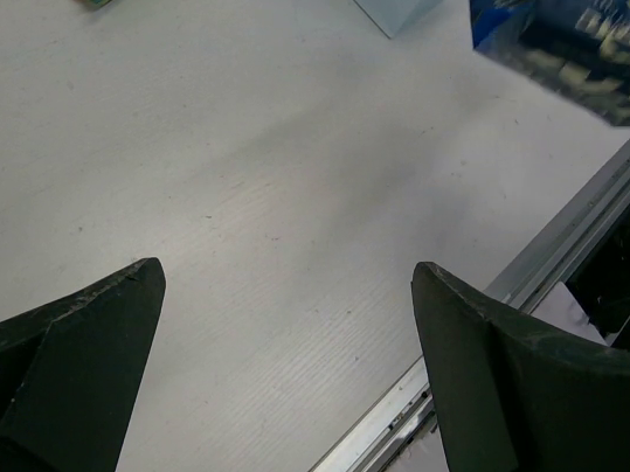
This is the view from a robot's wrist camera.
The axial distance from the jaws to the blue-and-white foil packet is 12.8 cm.
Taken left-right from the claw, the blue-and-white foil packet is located 15.0 cm to the right.
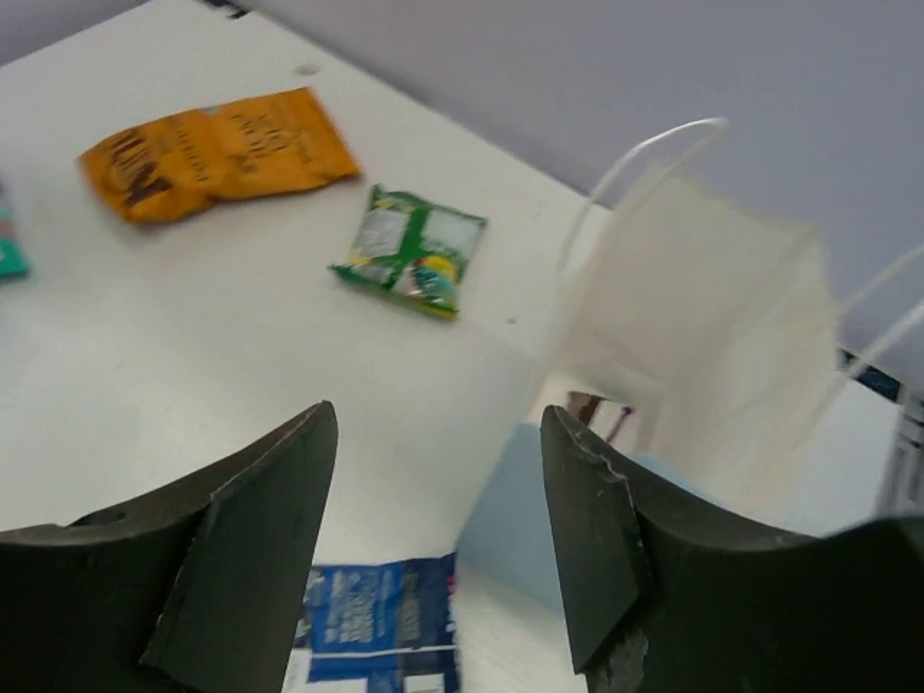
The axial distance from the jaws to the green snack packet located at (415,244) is 37.0 cm.
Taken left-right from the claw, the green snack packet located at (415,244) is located 4.5 cm to the left.
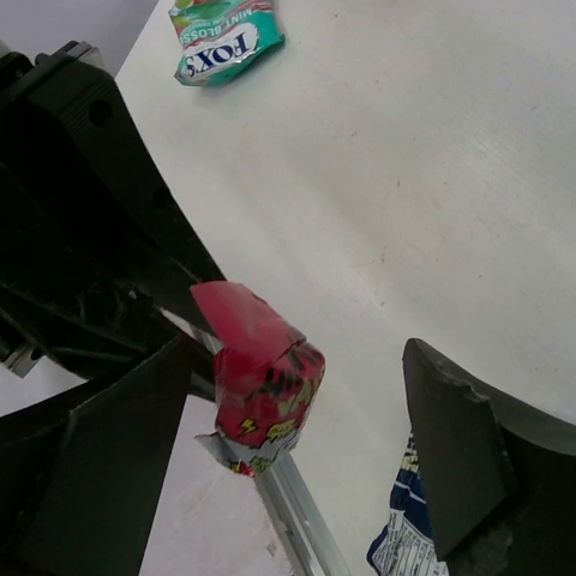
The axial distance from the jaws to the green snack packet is 41.5 cm.
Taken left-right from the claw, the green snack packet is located 9.1 cm to the left.
